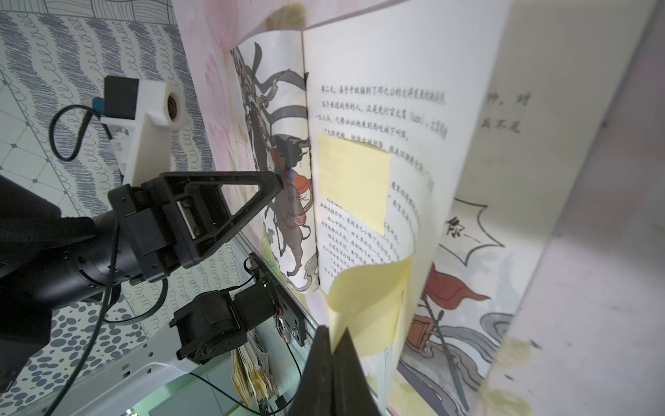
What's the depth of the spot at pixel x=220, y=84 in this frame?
Around 345 mm.
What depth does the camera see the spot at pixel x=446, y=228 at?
123 mm or so.
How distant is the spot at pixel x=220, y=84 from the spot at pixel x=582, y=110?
Looks like 389 mm.
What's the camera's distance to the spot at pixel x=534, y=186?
It's roughly 90 mm from the lens.
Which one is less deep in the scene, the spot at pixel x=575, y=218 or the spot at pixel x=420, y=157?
Pretty sure it's the spot at pixel x=575, y=218.
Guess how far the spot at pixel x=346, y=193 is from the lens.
I'd estimate 175 mm.
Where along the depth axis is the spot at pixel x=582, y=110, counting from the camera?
It's 74 mm away.
